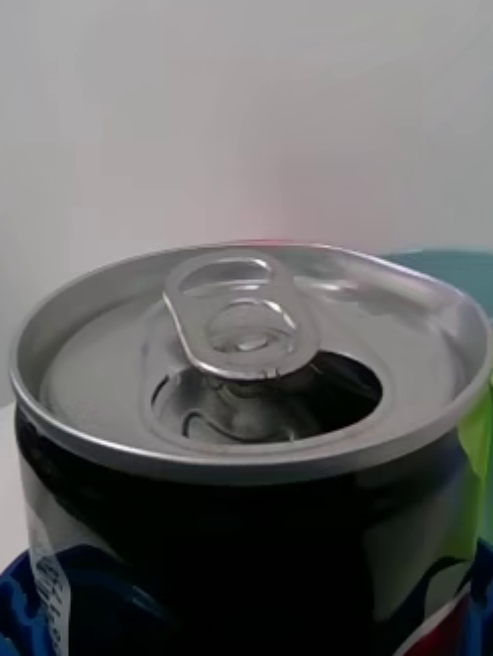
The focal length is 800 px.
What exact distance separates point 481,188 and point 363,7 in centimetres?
13.2

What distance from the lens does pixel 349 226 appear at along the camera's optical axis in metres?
0.553

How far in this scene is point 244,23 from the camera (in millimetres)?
550

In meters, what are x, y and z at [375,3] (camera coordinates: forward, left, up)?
(0.462, -0.077, 0.195)

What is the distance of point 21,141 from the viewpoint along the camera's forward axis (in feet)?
2.934

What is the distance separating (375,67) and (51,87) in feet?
1.403

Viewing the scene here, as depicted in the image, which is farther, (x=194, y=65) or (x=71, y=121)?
(x=71, y=121)

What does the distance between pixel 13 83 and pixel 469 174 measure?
0.583m

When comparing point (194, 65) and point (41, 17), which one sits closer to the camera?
point (194, 65)

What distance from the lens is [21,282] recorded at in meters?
1.056

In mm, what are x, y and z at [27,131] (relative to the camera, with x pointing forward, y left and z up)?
(874, 245, 220)

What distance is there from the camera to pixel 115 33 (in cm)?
67.3

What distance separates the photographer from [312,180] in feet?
1.841

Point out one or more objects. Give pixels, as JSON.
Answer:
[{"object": "can", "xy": [256, 534]}]

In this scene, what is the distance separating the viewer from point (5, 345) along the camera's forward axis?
1201mm

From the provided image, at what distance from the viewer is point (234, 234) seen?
655 millimetres

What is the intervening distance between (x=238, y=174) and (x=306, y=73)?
11.9 cm
